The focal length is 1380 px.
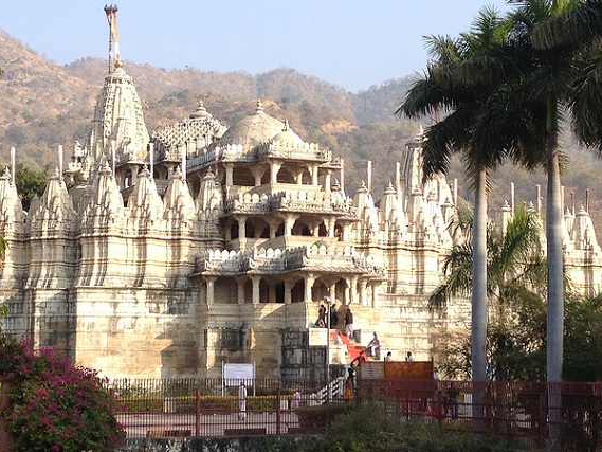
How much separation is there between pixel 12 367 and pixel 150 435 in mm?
5205

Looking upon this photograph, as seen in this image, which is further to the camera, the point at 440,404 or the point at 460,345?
the point at 460,345

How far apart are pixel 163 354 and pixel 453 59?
90.6 feet

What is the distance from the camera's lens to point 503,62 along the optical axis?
33.4 meters

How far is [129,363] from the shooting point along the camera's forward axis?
58093 millimetres

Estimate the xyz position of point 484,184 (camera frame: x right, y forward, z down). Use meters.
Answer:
(4.70, 35.51, -1.06)

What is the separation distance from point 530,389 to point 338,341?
24573 mm

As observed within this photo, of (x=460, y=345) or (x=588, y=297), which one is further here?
(x=460, y=345)

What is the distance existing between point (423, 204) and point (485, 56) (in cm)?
3454

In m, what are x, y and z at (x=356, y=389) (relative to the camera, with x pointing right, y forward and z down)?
(1.45, 36.49, 4.30)

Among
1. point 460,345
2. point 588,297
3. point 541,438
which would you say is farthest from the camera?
point 460,345

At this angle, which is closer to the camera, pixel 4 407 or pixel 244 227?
pixel 4 407

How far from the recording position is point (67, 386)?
3043 cm

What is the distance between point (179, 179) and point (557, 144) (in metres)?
32.0

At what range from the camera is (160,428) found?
34953 millimetres

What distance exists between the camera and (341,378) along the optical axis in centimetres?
4609

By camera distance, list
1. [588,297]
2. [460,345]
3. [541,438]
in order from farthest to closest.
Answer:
[460,345] > [588,297] > [541,438]

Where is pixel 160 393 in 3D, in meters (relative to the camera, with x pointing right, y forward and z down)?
(-4.36, 42.86, 5.18)

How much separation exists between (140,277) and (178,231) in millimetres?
2799

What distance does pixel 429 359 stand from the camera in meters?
61.6

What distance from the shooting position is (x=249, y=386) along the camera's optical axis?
36662 millimetres

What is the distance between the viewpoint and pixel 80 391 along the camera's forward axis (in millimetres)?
30599

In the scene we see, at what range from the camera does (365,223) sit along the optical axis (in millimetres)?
65675
